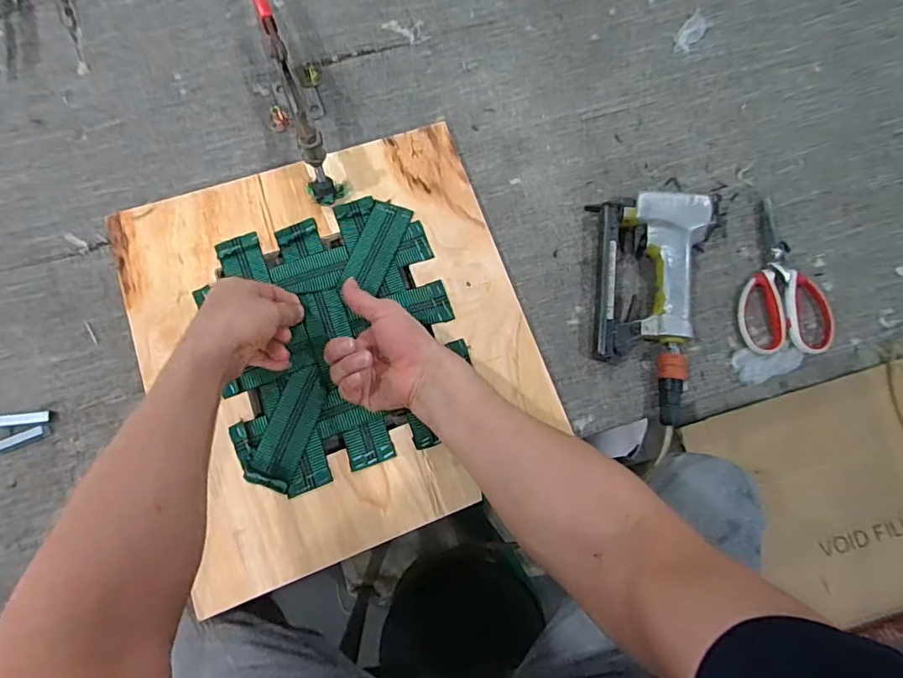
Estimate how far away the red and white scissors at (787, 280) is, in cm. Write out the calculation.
Edge pixels: (766, 199), (766, 354)
Actual size across the view ≈ 17.8 cm
Size in pixels = 354 − 199 = 155 px
Focal length ≈ 510 px
Depth = focal length × actual size / size in pixels = 510 × 17.8 / 155 = 58.6 cm
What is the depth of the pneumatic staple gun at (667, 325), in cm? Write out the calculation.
Edge pixels: (664, 191), (664, 427)
Actual size across the view ≈ 25.6 cm
Size in pixels = 427 − 191 = 236 px
Depth = focal length × actual size / size in pixels = 510 × 25.6 / 236 = 55.3 cm
